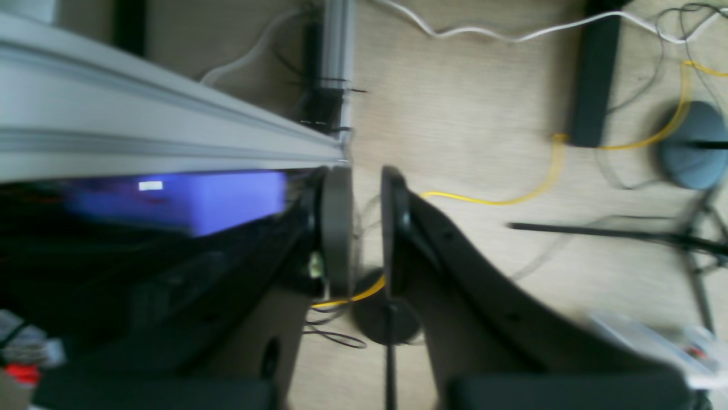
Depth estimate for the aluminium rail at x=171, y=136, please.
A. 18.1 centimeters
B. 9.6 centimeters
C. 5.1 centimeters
A.
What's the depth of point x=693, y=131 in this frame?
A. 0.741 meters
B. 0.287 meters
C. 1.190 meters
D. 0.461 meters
A.
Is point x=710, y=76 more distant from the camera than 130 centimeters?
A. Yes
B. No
B.
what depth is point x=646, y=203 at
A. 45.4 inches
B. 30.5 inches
B.
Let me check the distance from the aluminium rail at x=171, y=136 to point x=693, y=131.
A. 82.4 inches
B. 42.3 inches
B.
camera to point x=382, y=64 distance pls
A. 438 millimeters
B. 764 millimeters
B.
